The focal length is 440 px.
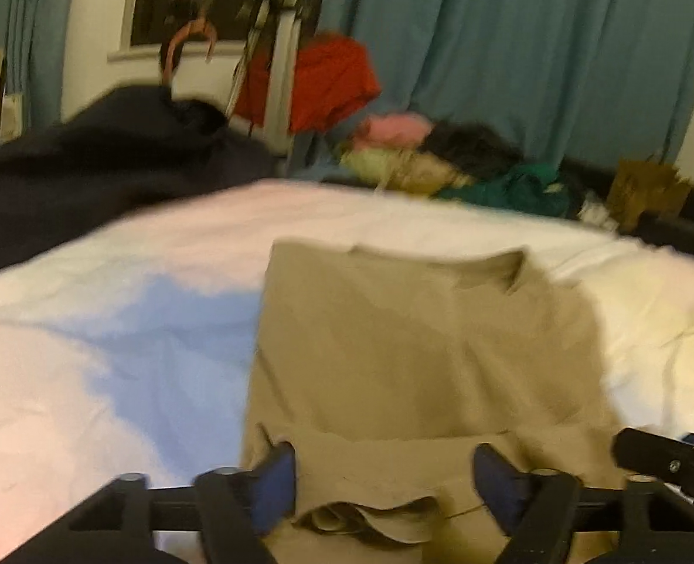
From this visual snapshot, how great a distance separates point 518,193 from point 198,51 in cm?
117.5

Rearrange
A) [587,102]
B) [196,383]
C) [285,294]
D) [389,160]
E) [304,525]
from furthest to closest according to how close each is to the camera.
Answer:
[587,102], [389,160], [285,294], [196,383], [304,525]

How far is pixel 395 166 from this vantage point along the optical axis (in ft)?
3.989

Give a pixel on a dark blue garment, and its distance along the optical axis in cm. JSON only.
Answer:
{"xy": [61, 184], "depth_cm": 34.8}

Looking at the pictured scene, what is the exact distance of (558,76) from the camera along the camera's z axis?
55.11 inches

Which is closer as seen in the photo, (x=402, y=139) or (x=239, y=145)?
(x=239, y=145)

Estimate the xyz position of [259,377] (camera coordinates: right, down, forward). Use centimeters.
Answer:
(-4.9, 5.2, 23.5)

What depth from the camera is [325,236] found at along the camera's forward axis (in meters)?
0.452

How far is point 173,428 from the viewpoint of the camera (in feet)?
0.686

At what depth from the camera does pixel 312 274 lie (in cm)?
30.2

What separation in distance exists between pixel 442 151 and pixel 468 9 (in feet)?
1.868

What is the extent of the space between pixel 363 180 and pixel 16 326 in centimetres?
108.8

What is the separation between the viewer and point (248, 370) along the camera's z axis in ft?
0.848

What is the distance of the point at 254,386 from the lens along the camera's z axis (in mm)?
229

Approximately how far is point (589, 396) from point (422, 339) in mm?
127

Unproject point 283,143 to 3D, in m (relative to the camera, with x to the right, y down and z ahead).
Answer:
(-0.178, -0.384, 1.160)

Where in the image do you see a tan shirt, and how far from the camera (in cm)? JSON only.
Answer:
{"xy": [419, 349], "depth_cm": 25.8}

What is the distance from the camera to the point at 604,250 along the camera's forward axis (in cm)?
53.9

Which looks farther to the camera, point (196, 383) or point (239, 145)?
point (239, 145)
